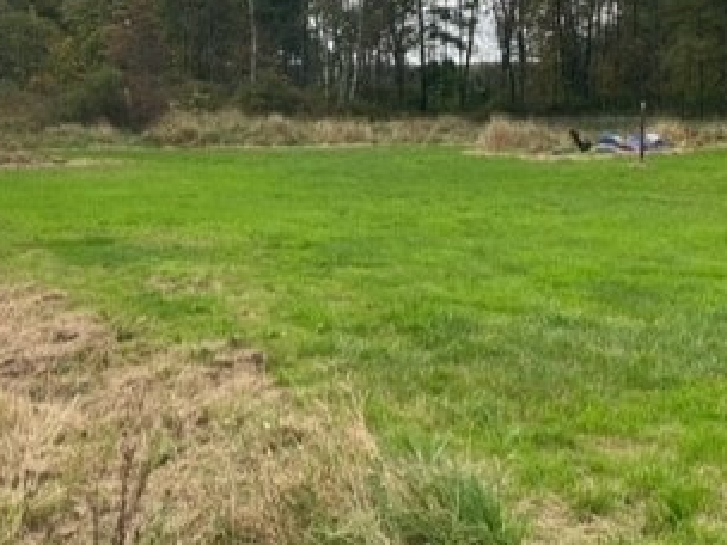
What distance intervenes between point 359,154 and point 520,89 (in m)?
28.0

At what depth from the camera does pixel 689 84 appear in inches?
2240

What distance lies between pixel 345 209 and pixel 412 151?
64.9ft

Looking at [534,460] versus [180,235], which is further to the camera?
[180,235]

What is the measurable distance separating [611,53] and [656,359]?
56387 millimetres

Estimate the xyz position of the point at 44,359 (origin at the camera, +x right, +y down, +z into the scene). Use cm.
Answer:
(-236, 64, 873)

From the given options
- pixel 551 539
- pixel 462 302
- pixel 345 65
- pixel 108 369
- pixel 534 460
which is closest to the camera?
pixel 551 539

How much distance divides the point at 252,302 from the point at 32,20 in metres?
42.8

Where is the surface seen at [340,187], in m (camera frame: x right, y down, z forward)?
(-0.46, -1.73, 23.74)

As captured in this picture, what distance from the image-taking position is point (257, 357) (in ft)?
27.7

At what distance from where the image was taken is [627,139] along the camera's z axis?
36139mm

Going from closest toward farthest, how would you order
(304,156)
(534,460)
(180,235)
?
1. (534,460)
2. (180,235)
3. (304,156)

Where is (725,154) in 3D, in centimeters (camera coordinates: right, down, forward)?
(995, -326, 3206)

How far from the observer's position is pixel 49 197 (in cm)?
2248

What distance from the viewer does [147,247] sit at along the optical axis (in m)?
14.8

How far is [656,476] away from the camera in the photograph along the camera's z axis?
5.57 m

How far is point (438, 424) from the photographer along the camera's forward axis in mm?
6630

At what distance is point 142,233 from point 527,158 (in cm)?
1902

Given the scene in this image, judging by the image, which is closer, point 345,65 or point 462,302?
point 462,302

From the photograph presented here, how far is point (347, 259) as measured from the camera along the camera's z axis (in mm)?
13334

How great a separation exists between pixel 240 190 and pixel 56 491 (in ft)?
59.7

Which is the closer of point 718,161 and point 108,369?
point 108,369

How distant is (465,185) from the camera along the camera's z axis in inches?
945
